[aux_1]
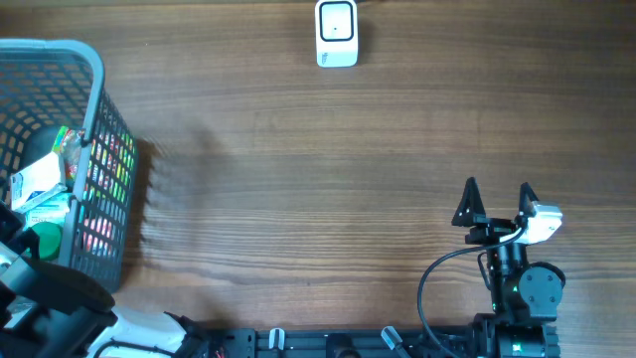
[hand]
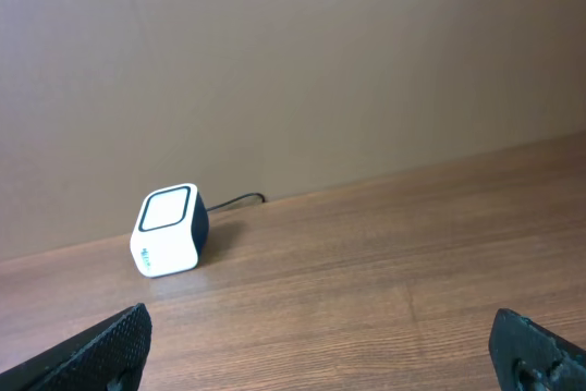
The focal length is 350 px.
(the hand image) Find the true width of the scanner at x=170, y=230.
Just about 4.4 inches.

